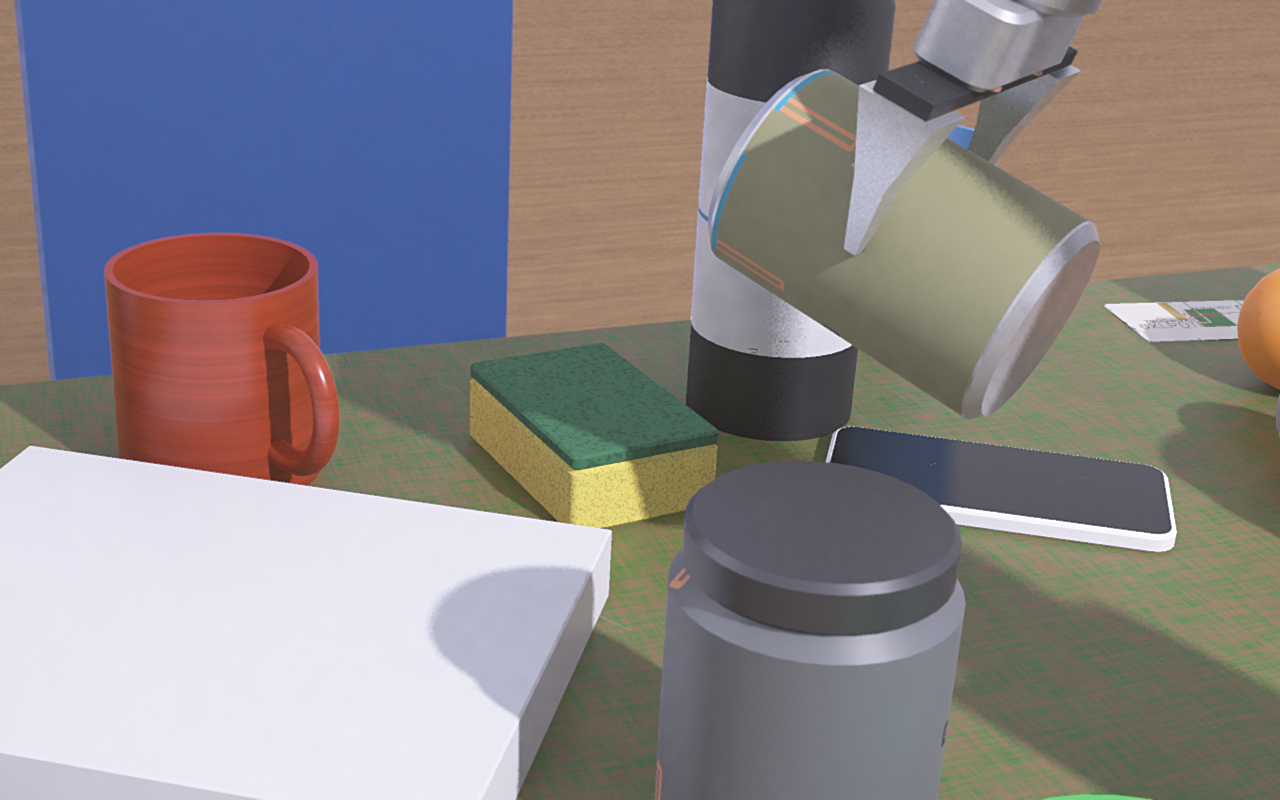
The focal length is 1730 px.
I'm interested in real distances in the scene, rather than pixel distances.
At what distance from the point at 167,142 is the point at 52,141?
4.81 inches

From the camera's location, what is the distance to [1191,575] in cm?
67.0

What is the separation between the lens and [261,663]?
0.53m

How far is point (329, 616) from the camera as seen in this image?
558 millimetres

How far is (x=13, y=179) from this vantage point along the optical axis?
121.07 inches

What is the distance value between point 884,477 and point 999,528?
22.8cm

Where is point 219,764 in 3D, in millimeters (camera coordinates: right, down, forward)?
(-117, 102, 483)

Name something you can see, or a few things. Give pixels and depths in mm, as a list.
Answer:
- mug [221,357]: 652 mm
- phone [1023,488]: 714 mm

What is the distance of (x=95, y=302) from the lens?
198.1 cm

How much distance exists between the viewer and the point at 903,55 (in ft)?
14.35

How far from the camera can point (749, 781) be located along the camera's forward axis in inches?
17.60

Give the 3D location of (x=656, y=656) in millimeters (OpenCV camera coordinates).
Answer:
(6, 88, 598)

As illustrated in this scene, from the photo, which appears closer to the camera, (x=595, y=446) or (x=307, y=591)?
(x=307, y=591)

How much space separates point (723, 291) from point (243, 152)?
1.34 m

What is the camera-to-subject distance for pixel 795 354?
0.75 m

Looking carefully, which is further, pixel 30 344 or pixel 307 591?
pixel 30 344

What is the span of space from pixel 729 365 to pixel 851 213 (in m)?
0.23

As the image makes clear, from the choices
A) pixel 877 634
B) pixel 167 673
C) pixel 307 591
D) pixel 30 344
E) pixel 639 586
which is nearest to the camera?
pixel 877 634
